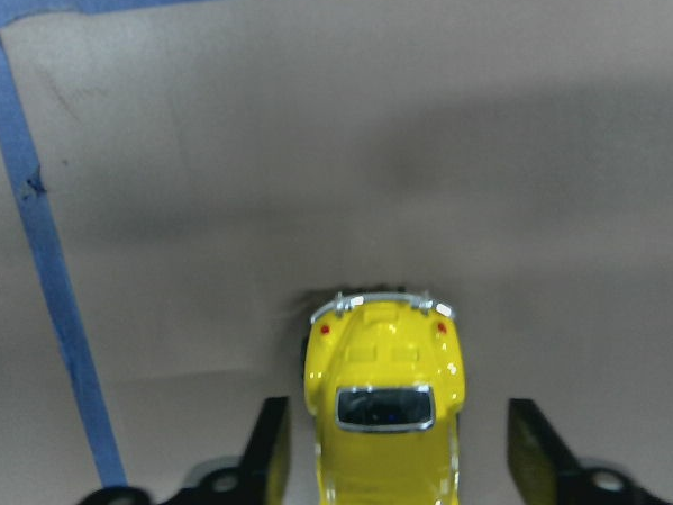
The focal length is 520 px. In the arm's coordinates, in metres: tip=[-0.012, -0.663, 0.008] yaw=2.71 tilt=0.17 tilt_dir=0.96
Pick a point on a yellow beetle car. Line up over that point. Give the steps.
Yellow beetle car: pixel (383, 375)
Spot straight below the gripper: (396, 424)
Offset right in the image ≈ -0.004 m
Offset up in the image ≈ 0.025 m
Image right, in the arm's axes = (cos(yaw), sin(yaw)) = (cos(2.71), sin(2.71)) = (-0.908, 0.418)
Image up, in the arm's axes = (-sin(yaw), cos(yaw)) = (-0.418, -0.908)
Move = offset right × image right + offset up × image up = -0.004 × (-0.908, 0.418) + 0.025 × (-0.418, -0.908) = (-0.007, -0.024) m
Target = tip + move = (-0.012, -0.663) + (-0.007, -0.024) = (-0.019, -0.687) m
Length of the move = √((-0.007)² + (-0.024)²) = 0.025 m
Already lined up (within 0.02 m)? 0.025 ≥ 0.02, so no
